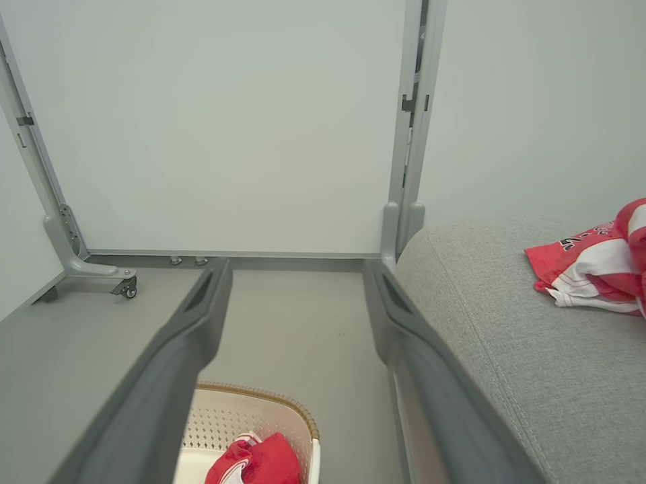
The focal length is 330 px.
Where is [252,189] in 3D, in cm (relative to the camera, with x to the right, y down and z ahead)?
(-19.4, -14.5, 89.4)

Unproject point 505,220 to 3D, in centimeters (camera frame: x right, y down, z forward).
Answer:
(26.9, -3.1, 51.9)

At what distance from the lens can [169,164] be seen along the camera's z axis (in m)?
0.86

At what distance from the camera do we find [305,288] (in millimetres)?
951

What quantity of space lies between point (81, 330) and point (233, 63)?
0.78 metres

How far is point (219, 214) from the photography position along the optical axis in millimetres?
931

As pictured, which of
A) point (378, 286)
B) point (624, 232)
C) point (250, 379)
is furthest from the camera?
point (250, 379)

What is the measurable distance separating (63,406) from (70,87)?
30.02 inches

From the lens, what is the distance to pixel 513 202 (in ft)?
2.94

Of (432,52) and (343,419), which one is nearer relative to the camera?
(343,419)

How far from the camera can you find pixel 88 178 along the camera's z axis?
87.9 cm

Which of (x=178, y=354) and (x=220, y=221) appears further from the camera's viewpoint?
(x=220, y=221)

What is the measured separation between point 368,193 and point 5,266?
0.92 meters

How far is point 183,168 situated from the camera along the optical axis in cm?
86.7

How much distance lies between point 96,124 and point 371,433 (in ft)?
3.19

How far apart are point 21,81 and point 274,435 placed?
103.8cm

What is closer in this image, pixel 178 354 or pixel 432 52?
pixel 178 354

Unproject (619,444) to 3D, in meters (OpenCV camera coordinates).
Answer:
(0.199, 0.136, 0.233)

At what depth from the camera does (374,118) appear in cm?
80.8

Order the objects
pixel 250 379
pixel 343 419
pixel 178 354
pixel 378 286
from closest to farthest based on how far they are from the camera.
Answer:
pixel 178 354 < pixel 378 286 < pixel 343 419 < pixel 250 379

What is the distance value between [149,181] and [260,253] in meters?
0.38

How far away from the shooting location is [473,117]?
31.55 inches

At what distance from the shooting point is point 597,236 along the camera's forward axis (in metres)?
0.37
